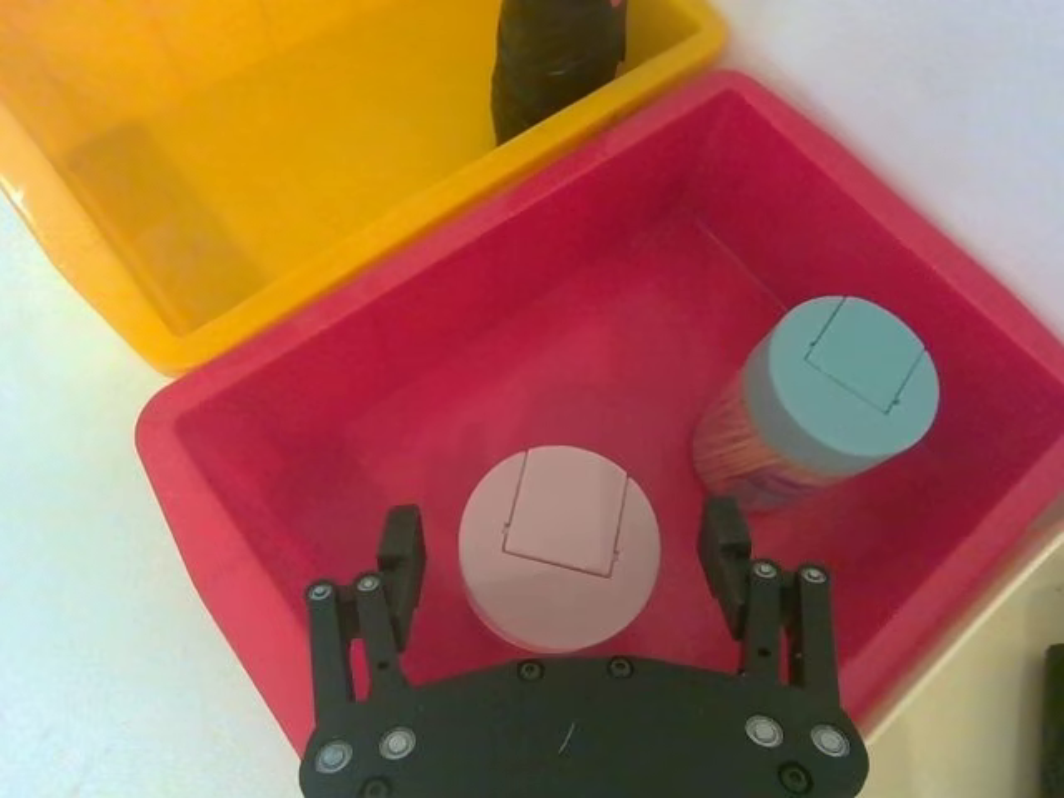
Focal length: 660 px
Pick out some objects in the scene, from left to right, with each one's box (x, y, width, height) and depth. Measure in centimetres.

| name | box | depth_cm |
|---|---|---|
| yellow plastic bin | [0, 0, 725, 372] | 28.5 |
| red plastic bin | [138, 73, 926, 673] | 27.5 |
| black object | [299, 499, 569, 299] | 8.9 |
| black object | [492, 0, 135, 145] | 23.1 |
| blue lidded container | [693, 296, 246, 214] | 17.8 |
| yellow plastic bin | [861, 500, 203, 298] | 22.3 |

